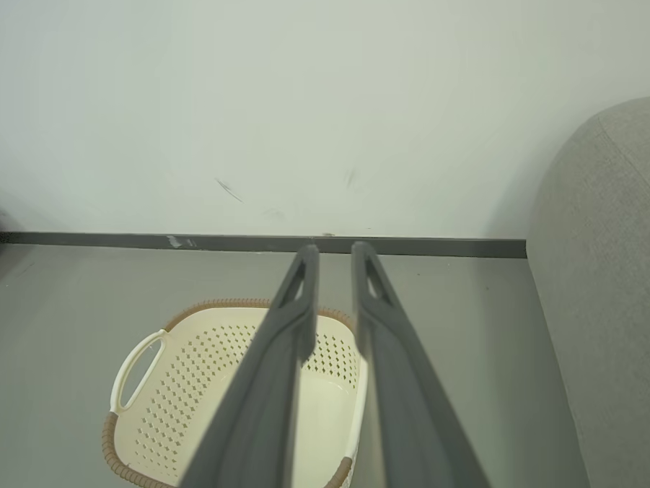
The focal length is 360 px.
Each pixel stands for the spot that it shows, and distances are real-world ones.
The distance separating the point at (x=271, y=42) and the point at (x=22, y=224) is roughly 892 millimeters.
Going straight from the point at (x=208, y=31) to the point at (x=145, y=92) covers 166 millimeters.
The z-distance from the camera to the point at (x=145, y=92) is 569 millimeters.
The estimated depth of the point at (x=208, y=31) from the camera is 481 millimeters.
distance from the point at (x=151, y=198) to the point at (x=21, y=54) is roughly 322 millimeters
